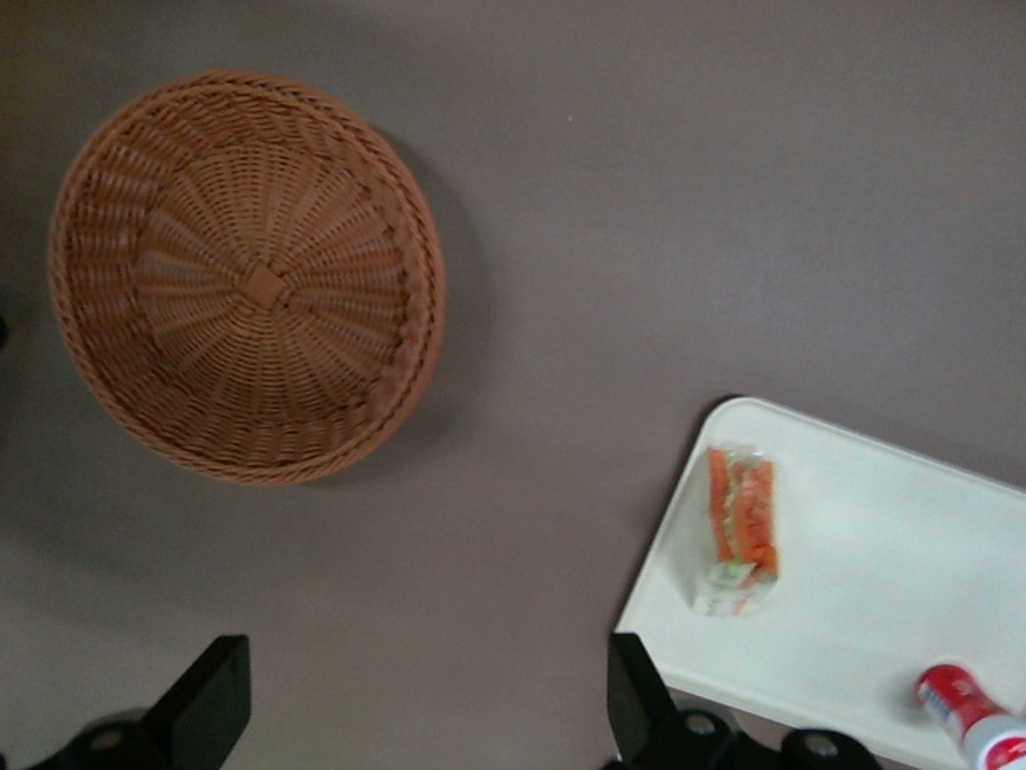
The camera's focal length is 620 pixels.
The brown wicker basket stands 6.1cm high.
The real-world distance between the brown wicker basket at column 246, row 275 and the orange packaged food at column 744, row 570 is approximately 45.1cm.
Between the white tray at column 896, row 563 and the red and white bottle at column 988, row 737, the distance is 13.1cm.
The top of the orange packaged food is 4.9cm above the work surface.
